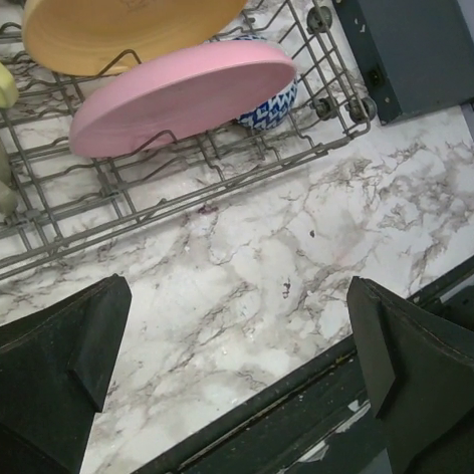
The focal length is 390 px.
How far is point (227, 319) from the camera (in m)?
0.430
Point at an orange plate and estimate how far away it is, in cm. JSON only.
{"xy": [74, 31], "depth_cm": 34.1}
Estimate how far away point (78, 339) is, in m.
0.110
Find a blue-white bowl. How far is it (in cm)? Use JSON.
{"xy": [273, 111], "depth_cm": 45.6}
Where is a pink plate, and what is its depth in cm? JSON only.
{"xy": [188, 91], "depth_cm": 31.4}
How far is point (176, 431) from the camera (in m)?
0.381
